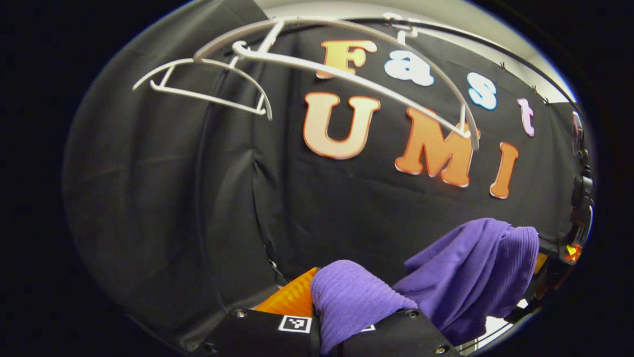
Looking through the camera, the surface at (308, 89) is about 27.9 in away.
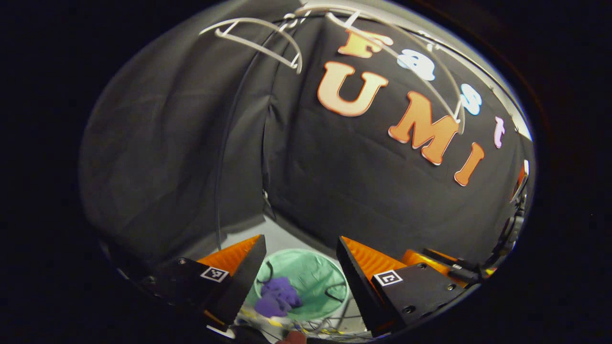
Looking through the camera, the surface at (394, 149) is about 24.0 in away.
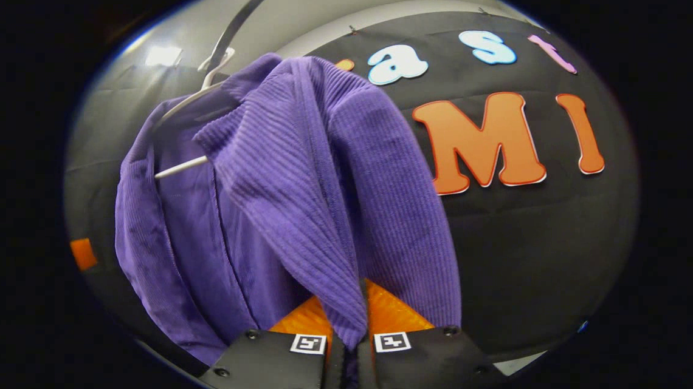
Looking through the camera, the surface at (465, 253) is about 20.1 in away.
